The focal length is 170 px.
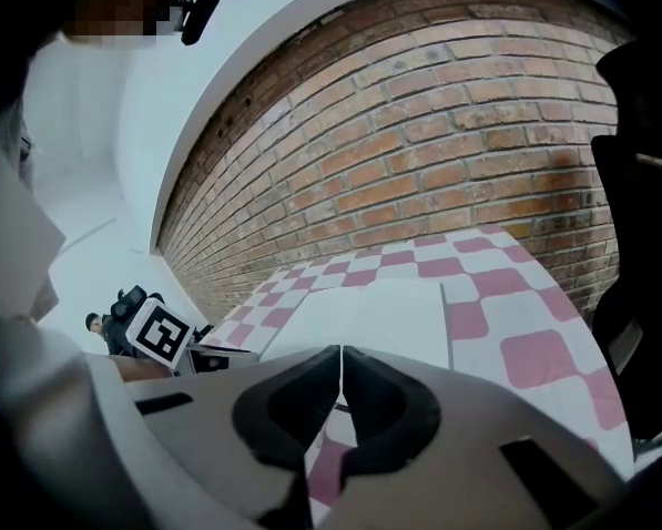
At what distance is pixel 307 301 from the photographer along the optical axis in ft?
1.268

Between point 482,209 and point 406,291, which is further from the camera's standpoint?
point 482,209

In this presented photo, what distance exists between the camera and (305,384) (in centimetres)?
7.2

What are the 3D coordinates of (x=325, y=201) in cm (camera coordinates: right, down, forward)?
(-1.8, -19.5, 49.2)

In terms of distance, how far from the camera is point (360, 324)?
258 millimetres

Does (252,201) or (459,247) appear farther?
(252,201)

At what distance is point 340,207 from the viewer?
482mm

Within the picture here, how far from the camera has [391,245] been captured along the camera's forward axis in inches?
18.34

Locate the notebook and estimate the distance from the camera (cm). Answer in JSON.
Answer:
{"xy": [373, 317], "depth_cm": 25.8}

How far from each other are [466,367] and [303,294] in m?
0.370

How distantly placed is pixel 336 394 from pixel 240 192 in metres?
0.748

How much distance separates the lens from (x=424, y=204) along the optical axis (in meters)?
0.380

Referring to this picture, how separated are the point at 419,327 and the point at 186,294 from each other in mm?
2884

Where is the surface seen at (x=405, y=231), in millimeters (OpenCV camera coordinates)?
(208, -95, 438)

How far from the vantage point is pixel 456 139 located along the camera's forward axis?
26.8 centimetres

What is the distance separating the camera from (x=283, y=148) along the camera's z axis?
1.479 feet

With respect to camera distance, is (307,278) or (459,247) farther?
(307,278)

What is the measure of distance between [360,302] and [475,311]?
0.621 feet
